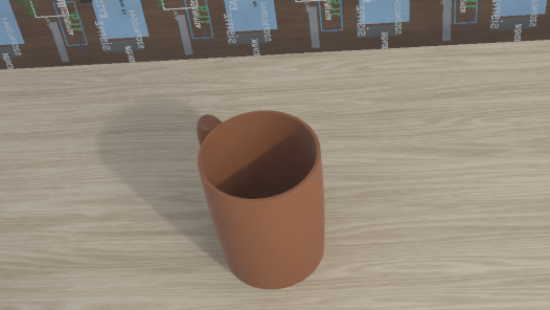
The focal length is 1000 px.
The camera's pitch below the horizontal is 47°.
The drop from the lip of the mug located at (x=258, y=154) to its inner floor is 0.09 m.
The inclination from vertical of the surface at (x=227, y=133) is 0°.
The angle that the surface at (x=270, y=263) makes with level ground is 87°.
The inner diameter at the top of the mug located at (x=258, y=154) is 0.07 m.
